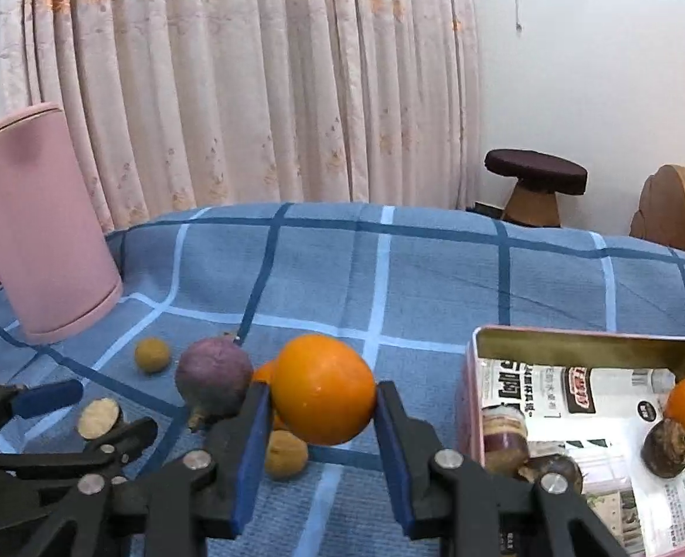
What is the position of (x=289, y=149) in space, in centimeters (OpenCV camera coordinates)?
(-18.8, -47.1, 123.8)

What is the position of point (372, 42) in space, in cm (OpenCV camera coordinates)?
(14.8, -103.0, 131.9)

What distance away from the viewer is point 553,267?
0.27 metres

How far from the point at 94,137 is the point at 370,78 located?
111.8 cm

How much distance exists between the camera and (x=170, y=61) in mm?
786

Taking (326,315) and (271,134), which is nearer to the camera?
(326,315)

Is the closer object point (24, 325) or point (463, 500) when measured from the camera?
point (463, 500)

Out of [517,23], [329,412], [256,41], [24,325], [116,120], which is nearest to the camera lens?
[329,412]

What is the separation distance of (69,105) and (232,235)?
0.76 metres

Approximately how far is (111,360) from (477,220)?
0.34m

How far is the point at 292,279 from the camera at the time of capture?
0.31 metres

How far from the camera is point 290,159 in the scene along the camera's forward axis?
1.26 metres

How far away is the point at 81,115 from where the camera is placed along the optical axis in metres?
0.67

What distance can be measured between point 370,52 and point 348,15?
0.21 meters

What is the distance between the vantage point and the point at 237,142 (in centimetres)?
109.7

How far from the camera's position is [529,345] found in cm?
20.2

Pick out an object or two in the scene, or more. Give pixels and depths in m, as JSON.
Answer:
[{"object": "stool", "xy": [536, 182], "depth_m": 1.711}]

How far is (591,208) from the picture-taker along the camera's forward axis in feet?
6.50
